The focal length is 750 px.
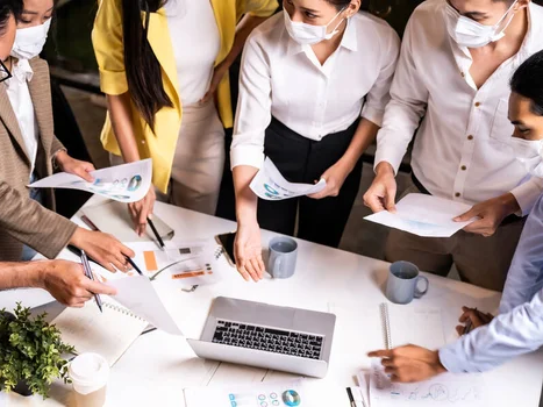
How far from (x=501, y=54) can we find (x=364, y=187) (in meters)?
1.91

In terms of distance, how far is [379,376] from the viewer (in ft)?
6.36

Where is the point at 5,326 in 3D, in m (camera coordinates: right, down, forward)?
(-0.64, 0.29, 1.78)

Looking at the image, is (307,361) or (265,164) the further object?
(265,164)

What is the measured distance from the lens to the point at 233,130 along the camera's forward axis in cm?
262

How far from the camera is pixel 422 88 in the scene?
7.39ft

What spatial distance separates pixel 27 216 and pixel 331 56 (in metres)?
1.02

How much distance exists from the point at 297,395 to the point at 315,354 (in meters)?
0.15

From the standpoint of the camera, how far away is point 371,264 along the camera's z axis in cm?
230

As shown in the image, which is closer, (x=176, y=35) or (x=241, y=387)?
(x=241, y=387)

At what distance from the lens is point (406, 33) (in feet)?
7.44

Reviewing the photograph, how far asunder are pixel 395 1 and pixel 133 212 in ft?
4.97

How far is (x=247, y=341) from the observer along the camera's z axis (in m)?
2.01

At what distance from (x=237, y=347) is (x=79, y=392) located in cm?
40

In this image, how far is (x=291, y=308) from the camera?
83.6 inches

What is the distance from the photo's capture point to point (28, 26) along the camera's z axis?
1.99 metres

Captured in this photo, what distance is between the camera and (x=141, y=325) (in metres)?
2.04

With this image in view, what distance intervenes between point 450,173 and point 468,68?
33 cm

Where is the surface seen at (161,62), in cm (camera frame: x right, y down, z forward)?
(-35, -44, 234)

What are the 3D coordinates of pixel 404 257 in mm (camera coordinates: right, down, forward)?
(457, 187, 2594)
